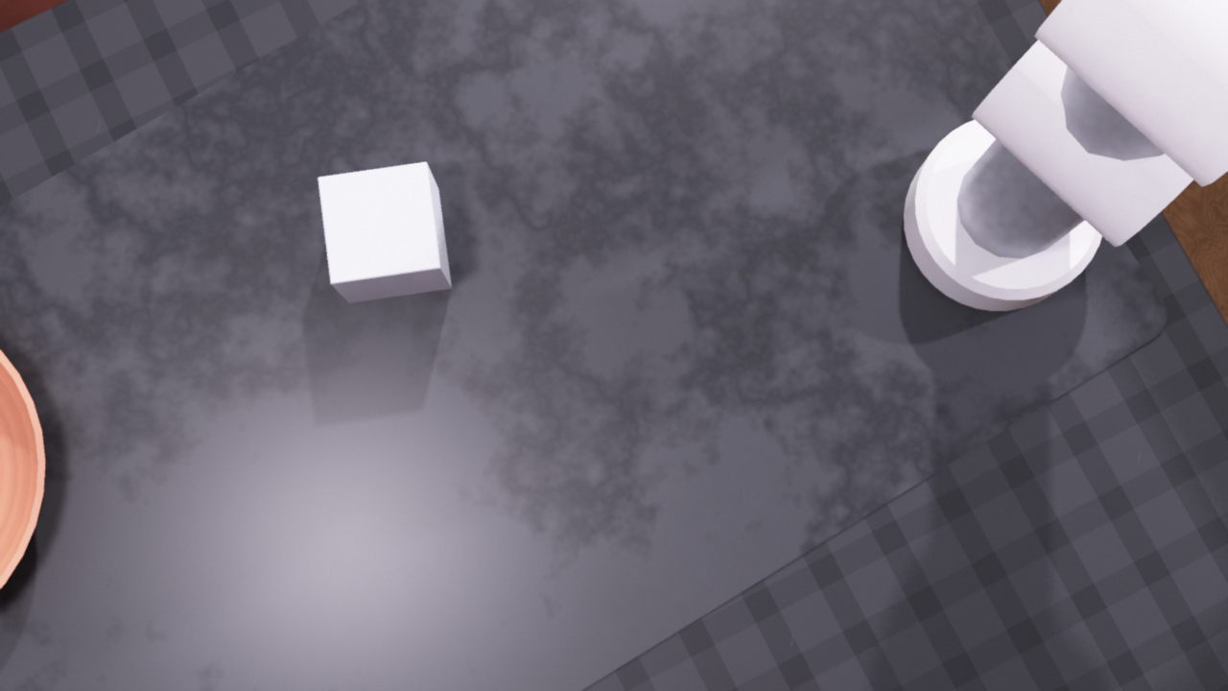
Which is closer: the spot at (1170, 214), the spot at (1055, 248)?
The spot at (1055, 248).

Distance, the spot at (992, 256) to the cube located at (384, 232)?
25.7 centimeters.

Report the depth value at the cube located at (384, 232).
65.0 centimeters.

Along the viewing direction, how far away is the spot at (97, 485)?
68.0 centimeters.

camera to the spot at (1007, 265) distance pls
65.9 centimeters.

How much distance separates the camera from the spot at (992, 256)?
66.0 centimeters.

